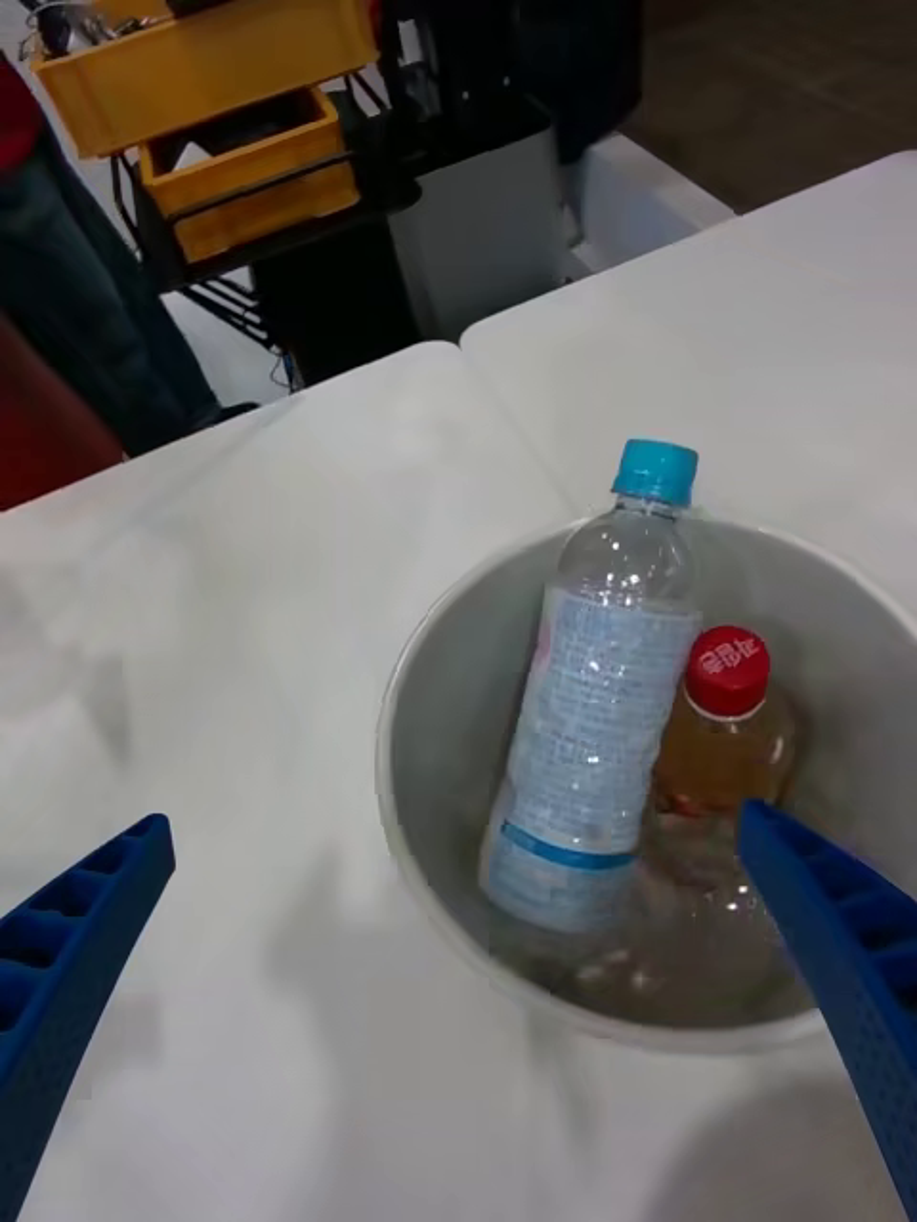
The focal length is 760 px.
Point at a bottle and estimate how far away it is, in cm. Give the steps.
Location: (619, 621)
Edge pixels: (533, 923), (669, 446)
Size in the image = sqrt((669 - 533)^2 + (923 - 446)^2) = 496 px
Actual size: about 19.0 cm
Distance from the camera = focal length * actual size / size in the image = 760 * 19.0 / 496 = 29.1 cm
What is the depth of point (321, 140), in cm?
101.0
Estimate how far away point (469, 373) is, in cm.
77.6
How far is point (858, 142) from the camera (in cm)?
245.8
